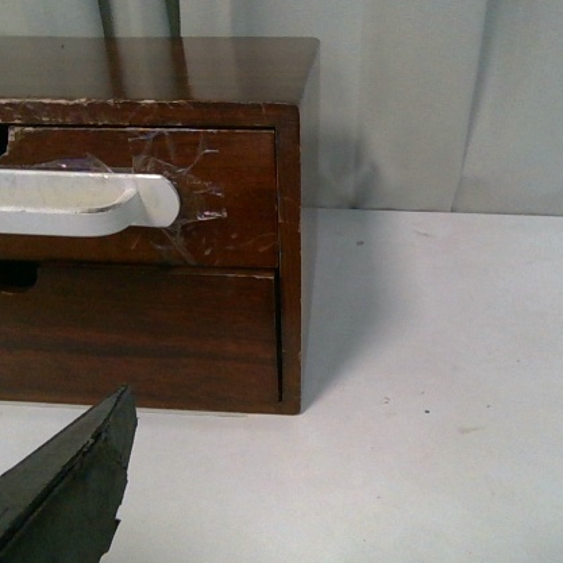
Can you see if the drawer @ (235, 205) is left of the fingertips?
yes
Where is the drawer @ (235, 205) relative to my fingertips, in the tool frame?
left: 0.044 meters, then down: 0.042 meters, then forward: 0.194 meters
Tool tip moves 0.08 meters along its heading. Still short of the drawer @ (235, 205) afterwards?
yes
